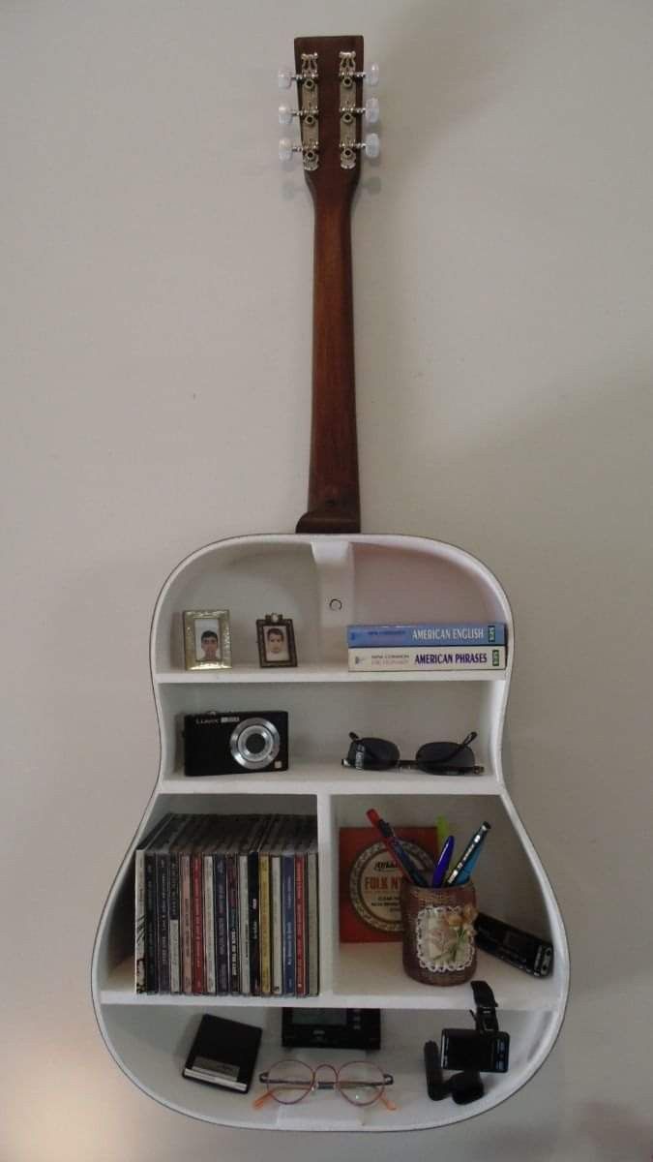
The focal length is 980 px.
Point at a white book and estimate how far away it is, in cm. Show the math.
Pixel: (427, 657)
Edges: (348, 658), (504, 657)
Span in the image = √((504 - 348)² + (658 - 657)²) = 156 px
Physical span ≈ 13.7 cm
Depth = focal length × physical span / span in the image = 980 × 13.7 / 156 = 86.1 cm
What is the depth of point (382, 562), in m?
0.982
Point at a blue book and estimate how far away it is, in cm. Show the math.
Pixel: (429, 634)
Edges: (347, 635), (504, 632)
Span in the image = √((504 - 347)² + (635 - 632)²) = 157 px
Physical span ≈ 13.9 cm
Depth = focal length × physical span / span in the image = 980 × 13.9 / 157 = 86.8 cm
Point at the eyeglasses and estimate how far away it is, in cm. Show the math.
Pixel: (307, 1082)
Edges: (259, 1080), (393, 1083)
Span in the image = √((393 - 259)² + (1083 - 1080)²) = 134 px
Physical span ≈ 12.4 cm
Depth = focal length × physical span / span in the image = 980 × 12.4 / 134 = 90.7 cm
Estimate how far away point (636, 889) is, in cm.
95.6
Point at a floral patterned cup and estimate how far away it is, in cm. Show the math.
Pixel: (438, 933)
Edges: (433, 888), (444, 983)
Span in the image = √((444 - 433)² + (983 - 888)²) = 96 px
Physical span ≈ 8.4 cm
Depth = focal length × physical span / span in the image = 980 × 8.4 / 96 = 85.8 cm
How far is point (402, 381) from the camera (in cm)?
100.9
